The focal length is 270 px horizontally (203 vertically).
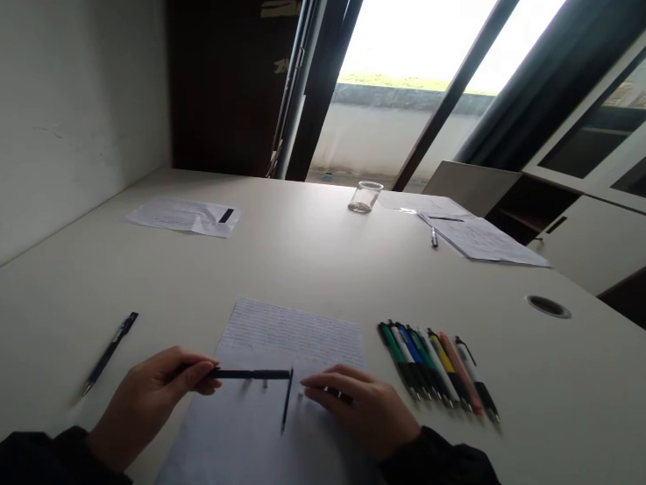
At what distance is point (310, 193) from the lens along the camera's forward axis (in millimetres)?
983

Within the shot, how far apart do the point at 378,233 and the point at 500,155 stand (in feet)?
5.217

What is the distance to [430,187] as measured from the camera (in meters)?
2.233

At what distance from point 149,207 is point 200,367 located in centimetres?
60.6

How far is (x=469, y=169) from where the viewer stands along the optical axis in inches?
81.60

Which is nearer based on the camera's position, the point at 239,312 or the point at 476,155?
the point at 239,312

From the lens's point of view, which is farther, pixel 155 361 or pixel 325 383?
pixel 325 383

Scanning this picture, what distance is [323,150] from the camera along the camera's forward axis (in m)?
2.939

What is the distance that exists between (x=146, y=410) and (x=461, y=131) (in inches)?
102.03

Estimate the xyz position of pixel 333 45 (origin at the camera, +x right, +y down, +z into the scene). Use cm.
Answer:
(7.2, -145.5, 145.6)

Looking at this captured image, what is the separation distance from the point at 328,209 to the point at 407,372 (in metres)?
0.627

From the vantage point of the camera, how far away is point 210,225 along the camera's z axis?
0.667 meters

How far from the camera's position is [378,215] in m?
0.961

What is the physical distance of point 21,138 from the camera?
0.351 metres

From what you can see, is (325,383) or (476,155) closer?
(325,383)

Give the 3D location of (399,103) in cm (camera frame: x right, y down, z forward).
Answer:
(50.1, -122.3, 191.1)

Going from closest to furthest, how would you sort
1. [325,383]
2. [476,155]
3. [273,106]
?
[325,383]
[273,106]
[476,155]

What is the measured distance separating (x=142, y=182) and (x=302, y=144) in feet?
4.523

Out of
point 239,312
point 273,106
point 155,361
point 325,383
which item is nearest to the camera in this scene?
point 155,361

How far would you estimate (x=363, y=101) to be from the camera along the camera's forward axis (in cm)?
188.7

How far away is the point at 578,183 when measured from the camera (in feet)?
5.762

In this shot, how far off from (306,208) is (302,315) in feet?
1.726

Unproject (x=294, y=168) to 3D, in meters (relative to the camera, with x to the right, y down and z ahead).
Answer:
(-0.205, -0.754, 2.059)
